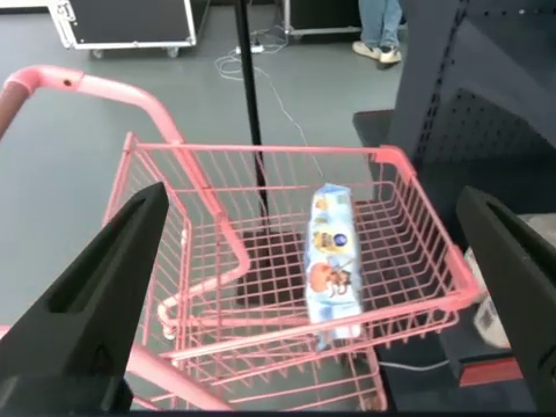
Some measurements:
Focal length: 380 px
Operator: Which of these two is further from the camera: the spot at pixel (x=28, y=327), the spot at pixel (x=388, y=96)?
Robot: The spot at pixel (x=388, y=96) is further away.
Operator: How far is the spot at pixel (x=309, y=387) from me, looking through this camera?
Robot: 99 cm, roughly.
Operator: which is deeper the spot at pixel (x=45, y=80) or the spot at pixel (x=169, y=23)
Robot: The spot at pixel (x=169, y=23), by depth.
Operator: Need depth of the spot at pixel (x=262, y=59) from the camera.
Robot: 231 cm, roughly.
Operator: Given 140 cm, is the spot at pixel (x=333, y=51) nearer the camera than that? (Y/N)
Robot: N
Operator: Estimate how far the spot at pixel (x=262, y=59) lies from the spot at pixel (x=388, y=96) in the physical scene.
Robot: roughly 79 cm
